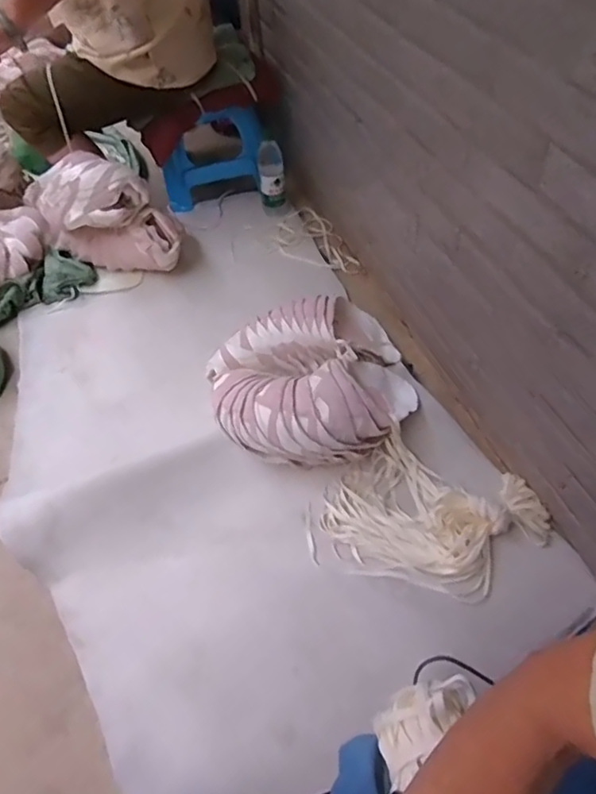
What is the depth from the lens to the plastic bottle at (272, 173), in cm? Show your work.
Edge pixels: (267, 140), (276, 215)
Physical size across the view ≈ 19.5 cm
Size in pixels = sqrt((276 - 267)^2 + (215 - 140)^2) = 76 px
Focal length ≈ 540 px
Depth = focal length * physical size / size in pixels = 540 * 19.5 / 76 = 138.6 cm
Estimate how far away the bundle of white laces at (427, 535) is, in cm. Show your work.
Edge pixels: (355, 466), (546, 544)
Physical size across the view ≈ 35.0 cm
Size in pixels = sqrt((546 - 355)^2 + (544 - 466)^2) = 206 px
Depth = focal length * physical size / size in pixels = 540 * 35.0 / 206 = 91.7 cm
